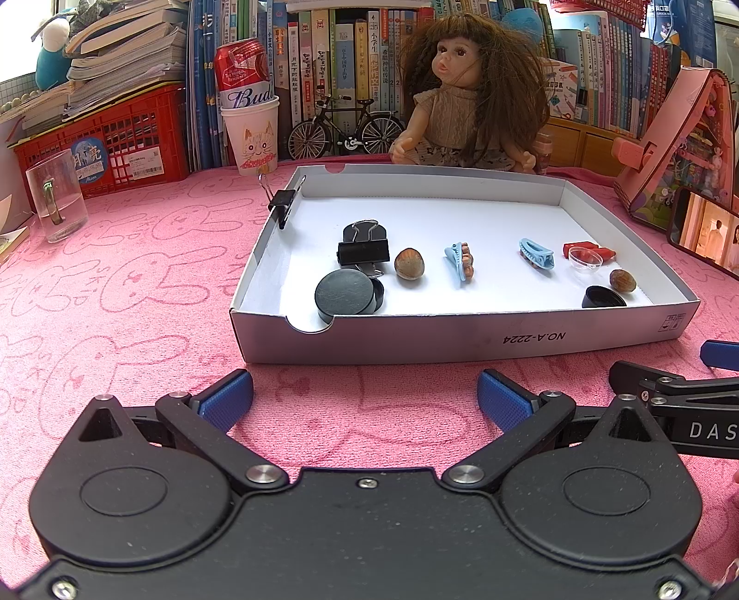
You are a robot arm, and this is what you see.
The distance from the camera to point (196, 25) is 323 mm.
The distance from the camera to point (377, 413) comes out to 147 mm.
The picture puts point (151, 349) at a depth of 172 mm.
